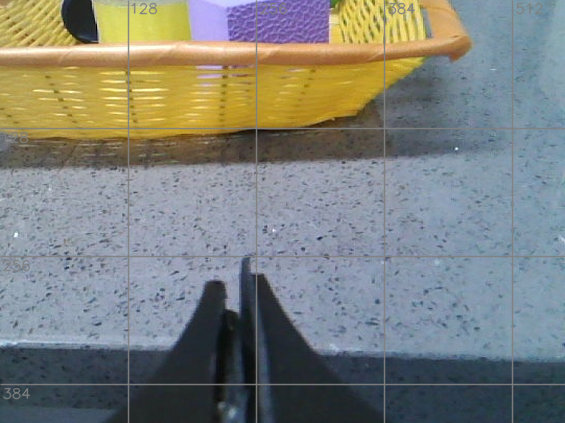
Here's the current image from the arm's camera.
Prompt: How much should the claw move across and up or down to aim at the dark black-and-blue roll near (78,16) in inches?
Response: 5 inches to the left and 2 inches up.

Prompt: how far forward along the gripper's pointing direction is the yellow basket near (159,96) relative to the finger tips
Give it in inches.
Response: 6 inches from the fingertips.

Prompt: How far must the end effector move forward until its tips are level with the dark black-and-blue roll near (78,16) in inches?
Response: Something like 13 inches.

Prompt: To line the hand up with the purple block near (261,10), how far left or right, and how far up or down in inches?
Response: Correction is 1 inch to the right and 2 inches up.

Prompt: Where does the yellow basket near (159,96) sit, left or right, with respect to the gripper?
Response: The yellow basket near (159,96)? left.

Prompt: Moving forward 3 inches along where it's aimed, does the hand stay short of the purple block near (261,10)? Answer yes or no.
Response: Yes

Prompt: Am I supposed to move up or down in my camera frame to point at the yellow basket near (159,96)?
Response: Should be up.

